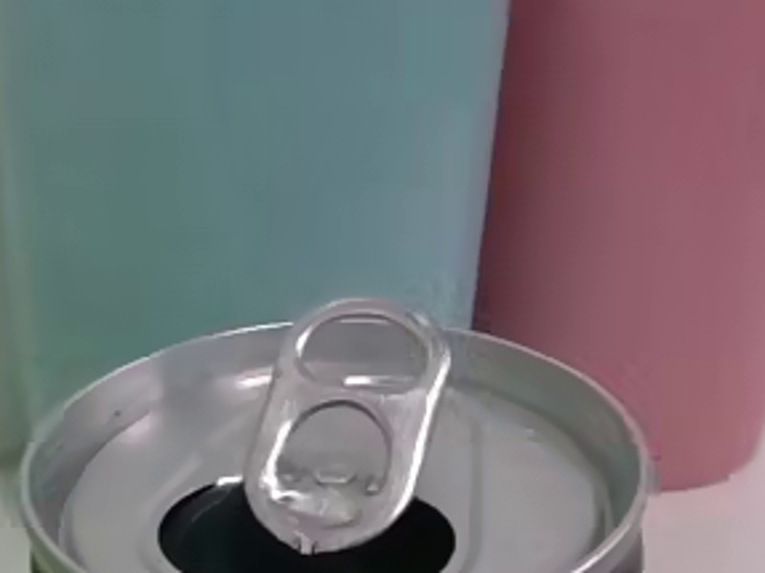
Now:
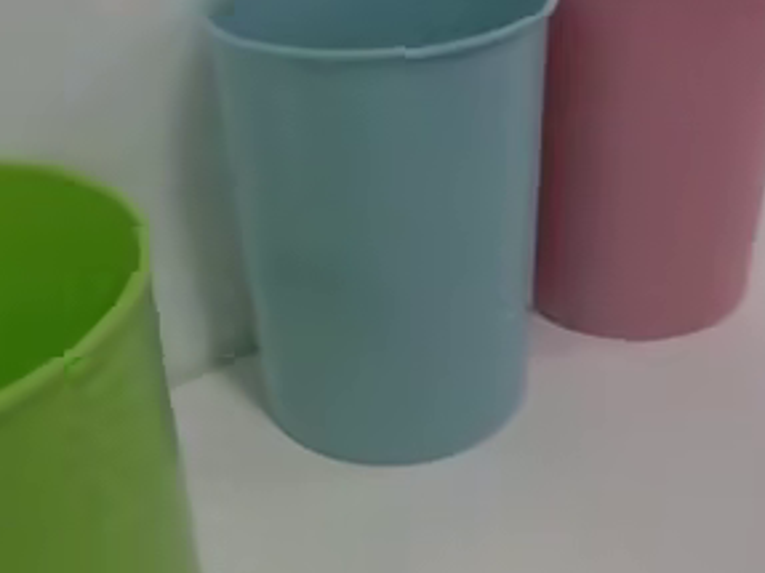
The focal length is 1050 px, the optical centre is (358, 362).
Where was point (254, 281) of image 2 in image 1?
[21, 322]
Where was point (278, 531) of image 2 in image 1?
out of view
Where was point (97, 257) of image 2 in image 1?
out of view
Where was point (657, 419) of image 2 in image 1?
out of view
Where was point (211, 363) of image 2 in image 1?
out of view
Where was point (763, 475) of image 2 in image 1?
out of view
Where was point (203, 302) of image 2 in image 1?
out of view
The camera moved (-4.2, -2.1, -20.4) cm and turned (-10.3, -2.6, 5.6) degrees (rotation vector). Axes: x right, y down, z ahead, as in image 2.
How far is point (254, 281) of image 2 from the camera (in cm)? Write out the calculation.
Same point in image 1: (21, 322)
Lens distortion: small
Without the rotation = (21, 322) rotated by (10.3, 2.6, -5.6) degrees = (55, 163)
Parallax in x = 55 - 254 = -199 px
Pixels from centre = 55 - 358 = -303 px
Depth = (focal length * move right - pixels from centre * move ahead) / parallax = (1050 * (-4.2) - (-303) * (-20.4)) / (-199) = (-4410 - 6181.2) / (-199) = -10591.2 / (-199) = 53.2 cm
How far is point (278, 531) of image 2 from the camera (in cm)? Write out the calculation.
Same point in image 1: out of view, so can't triangulate
Depth by eye: about 51.3 cm
